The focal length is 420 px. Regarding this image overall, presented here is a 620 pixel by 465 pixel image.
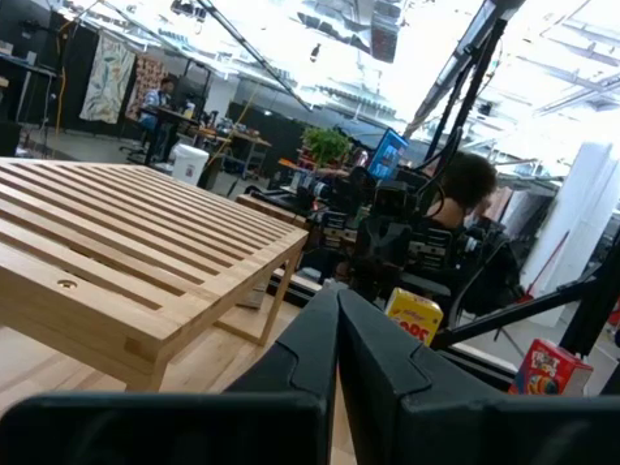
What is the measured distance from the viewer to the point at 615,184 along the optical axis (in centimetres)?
444.0

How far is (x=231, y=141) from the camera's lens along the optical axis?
17.933 ft

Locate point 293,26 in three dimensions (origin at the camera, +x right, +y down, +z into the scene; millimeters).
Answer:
(-206, -2582, 5295)

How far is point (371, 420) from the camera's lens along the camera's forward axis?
73 mm

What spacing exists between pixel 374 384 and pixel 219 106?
588.2 centimetres

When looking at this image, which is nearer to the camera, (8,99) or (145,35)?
(8,99)

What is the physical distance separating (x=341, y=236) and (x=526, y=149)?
17.606 feet

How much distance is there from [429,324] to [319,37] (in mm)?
5323

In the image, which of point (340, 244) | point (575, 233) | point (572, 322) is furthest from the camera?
point (575, 233)

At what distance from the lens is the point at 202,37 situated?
540.9 centimetres

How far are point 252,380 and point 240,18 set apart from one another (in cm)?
601.2

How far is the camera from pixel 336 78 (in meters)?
5.32

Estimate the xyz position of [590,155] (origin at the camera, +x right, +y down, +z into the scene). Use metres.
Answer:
(3.070, -0.840, 4.638)

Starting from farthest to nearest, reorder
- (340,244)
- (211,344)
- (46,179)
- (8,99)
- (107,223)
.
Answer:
(8,99), (340,244), (211,344), (46,179), (107,223)

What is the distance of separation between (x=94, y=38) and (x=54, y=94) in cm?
119.6

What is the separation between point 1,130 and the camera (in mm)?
2841

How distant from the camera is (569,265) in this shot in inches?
180.83

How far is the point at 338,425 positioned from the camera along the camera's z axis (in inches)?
18.00

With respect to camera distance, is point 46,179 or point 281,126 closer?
point 46,179

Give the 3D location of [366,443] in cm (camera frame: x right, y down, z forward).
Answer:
(1.0, 3.9, 7.7)

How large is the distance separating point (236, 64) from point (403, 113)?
7.293 feet

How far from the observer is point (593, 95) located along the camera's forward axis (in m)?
4.65
